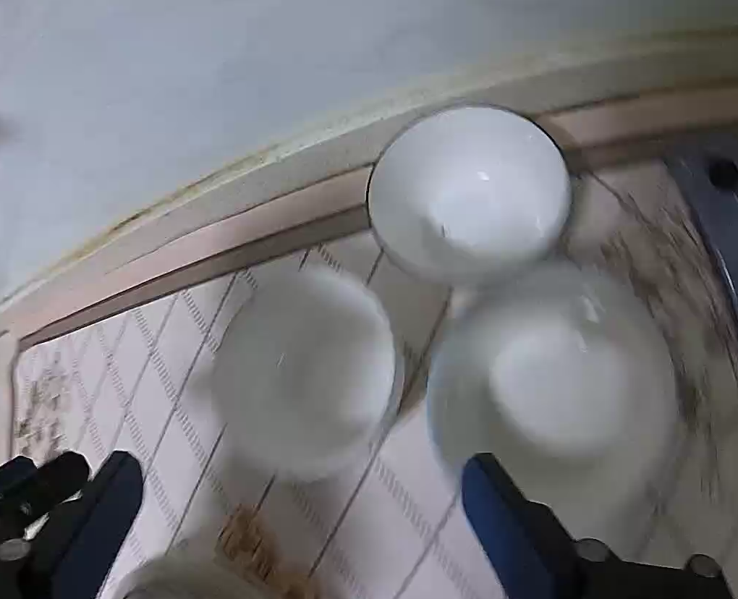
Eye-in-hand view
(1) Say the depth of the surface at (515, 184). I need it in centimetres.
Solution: Close to 24.8 cm.
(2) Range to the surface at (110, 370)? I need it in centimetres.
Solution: 37.8 cm, roughly.
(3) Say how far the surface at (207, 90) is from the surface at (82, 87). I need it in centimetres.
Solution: The distance is about 8.1 cm.
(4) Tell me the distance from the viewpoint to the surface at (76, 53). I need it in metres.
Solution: It's about 0.187 m away.
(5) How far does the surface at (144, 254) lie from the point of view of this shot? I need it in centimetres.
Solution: 39.1 cm or so.
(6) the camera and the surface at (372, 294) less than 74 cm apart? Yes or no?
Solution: yes
